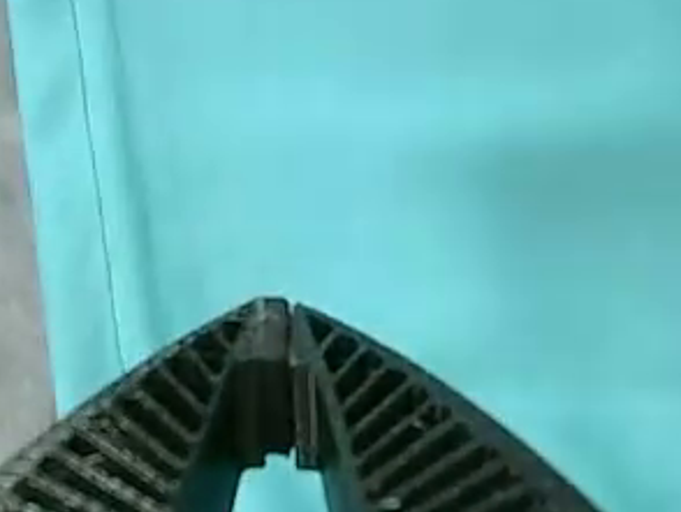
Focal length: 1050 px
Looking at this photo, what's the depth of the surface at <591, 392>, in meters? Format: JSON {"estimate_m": 0.191}
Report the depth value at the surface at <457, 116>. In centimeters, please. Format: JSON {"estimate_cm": 18.8}
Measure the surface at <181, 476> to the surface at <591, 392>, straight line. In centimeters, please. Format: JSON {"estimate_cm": 11.0}
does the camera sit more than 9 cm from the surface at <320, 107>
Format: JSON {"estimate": true}
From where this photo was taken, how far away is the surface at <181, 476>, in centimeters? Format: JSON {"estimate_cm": 9.7}
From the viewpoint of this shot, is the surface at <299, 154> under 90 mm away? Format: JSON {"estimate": false}
